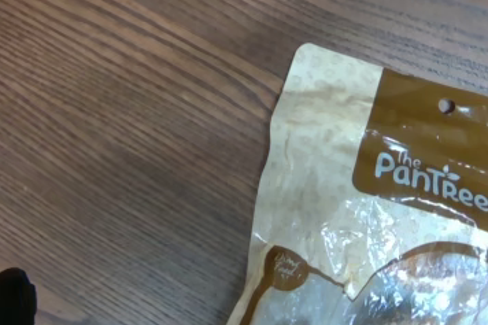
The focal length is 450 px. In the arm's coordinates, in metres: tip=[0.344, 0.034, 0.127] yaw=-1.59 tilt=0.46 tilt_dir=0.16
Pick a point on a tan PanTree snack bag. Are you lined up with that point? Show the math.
Tan PanTree snack bag: at (424, 232)
Where the gripper would land: (281, 207)
Gap right in the picture ≈ 0.064 m
Gap up in the picture ≈ -0.007 m
Picture right, in the arm's axes = (cos(yaw), sin(yaw)) = (cos(-1.59), sin(-1.59)) = (-0.019, -1.000)
Picture up, in the arm's axes = (-sin(yaw), cos(yaw)) = (1.000, -0.019)
Move = gap right × picture right + gap up × picture up = 0.064 × (-0.019, -1.000) + (-0.007) × (1.000, -0.019) = (-0.008, -0.064) m
Target = tip + move = (0.344, 0.034) + (-0.008, -0.064) = (0.336, -0.030) m
Length of the move = √((-0.008)² + (-0.064)²) = 0.064 m
Lined up (within 0.02 m)? 0.064 ≥ 0.02, so no
